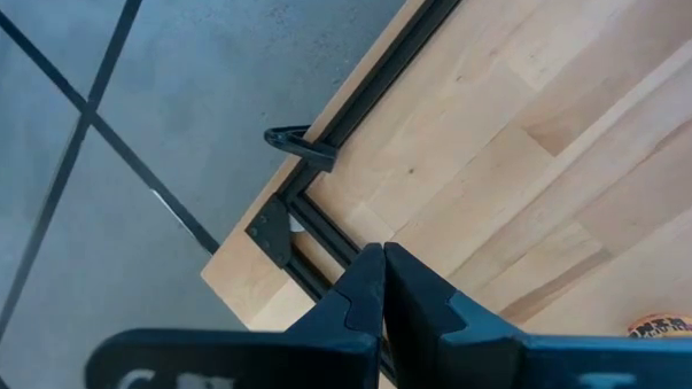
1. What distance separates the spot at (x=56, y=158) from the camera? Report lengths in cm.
~186.4 cm
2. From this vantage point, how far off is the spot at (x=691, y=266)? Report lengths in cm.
~29.0 cm
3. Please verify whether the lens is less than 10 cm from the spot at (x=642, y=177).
nope
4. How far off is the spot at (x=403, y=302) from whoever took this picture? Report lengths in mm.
~78 mm
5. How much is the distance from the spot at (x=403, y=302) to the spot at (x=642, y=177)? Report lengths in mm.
~308 mm
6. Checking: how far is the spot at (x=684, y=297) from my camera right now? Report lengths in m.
~0.295 m
